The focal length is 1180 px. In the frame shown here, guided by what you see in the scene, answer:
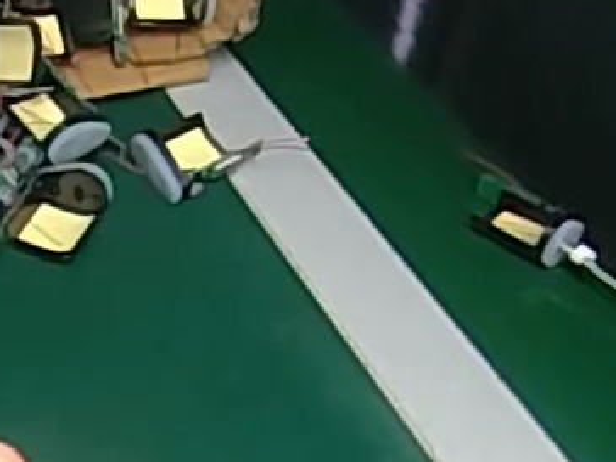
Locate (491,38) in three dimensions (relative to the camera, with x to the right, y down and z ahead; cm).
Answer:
(14.6, -15.4, 95.2)

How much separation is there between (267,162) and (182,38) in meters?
0.090

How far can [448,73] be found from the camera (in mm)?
980

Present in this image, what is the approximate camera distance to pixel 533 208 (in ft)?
1.847

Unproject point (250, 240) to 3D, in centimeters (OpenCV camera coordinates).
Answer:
(-2.5, 0.4, 51.0)

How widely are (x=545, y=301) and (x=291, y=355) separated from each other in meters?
0.152

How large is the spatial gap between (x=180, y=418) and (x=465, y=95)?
1.943 ft

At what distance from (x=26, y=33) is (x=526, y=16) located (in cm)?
51.1

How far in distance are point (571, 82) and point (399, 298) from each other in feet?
1.512

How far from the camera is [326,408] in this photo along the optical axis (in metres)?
0.446

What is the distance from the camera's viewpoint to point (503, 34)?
0.943 metres

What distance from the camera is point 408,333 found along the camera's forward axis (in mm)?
486

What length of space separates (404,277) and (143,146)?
0.128 m

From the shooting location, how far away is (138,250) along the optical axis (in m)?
0.490

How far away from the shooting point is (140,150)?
0.518 meters

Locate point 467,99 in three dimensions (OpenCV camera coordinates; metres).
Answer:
(0.128, -0.107, 0.963)

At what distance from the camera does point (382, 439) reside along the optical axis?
437mm

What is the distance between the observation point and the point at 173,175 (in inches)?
20.39
